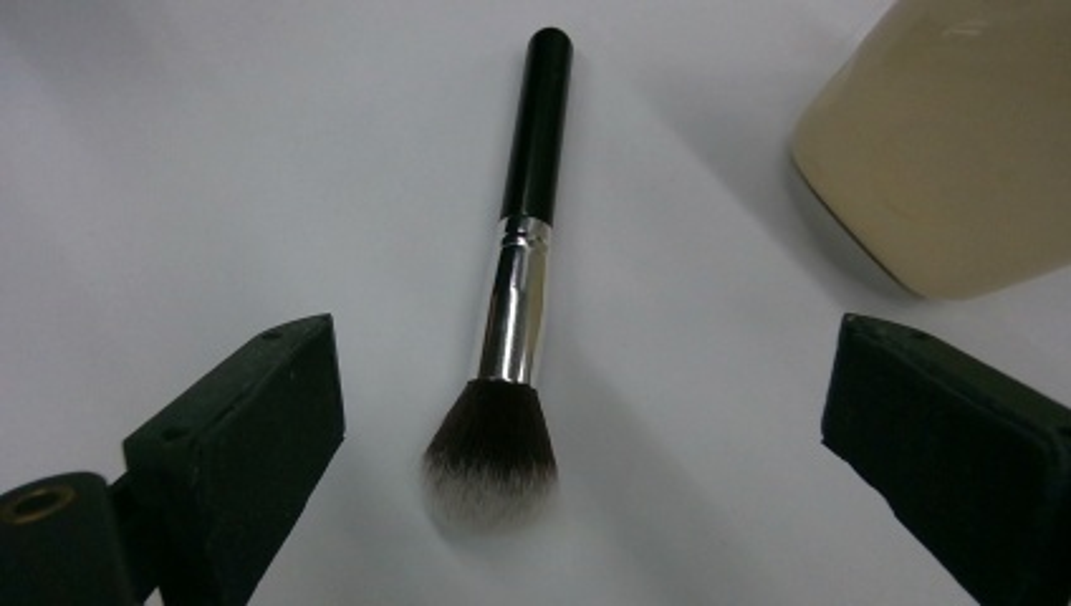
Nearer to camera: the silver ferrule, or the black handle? the silver ferrule
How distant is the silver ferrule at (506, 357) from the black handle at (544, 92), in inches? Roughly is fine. 4 in
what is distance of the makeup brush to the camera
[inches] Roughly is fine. 5 in
